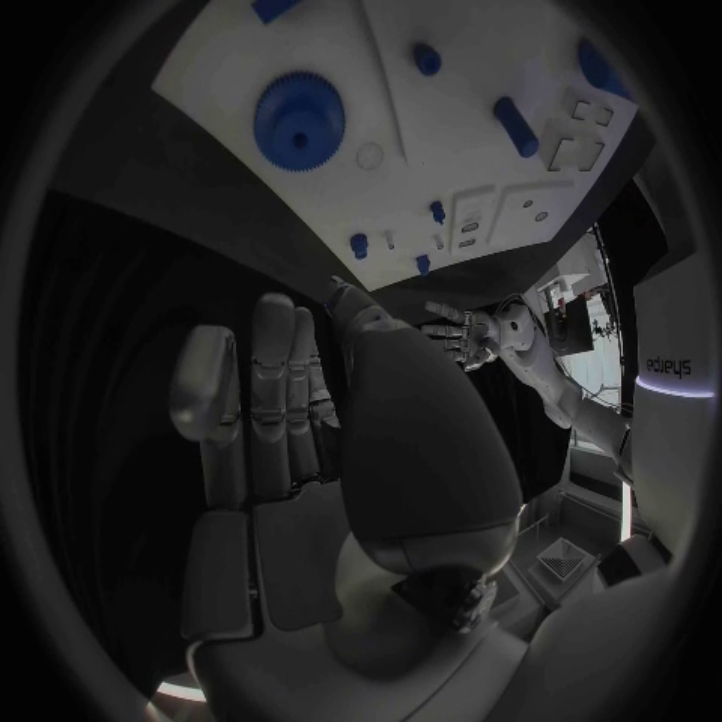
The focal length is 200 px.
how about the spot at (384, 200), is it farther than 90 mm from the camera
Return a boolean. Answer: True
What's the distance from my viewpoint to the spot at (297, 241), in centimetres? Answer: It's roughly 22.3 cm from the lens.
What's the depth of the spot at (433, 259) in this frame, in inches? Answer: 12.4 in from the camera.
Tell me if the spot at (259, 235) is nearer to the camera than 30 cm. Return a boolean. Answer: True
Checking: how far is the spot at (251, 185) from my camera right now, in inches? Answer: I'd say 5.4 in.
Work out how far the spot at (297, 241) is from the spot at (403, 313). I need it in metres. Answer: About 0.423 m apart.
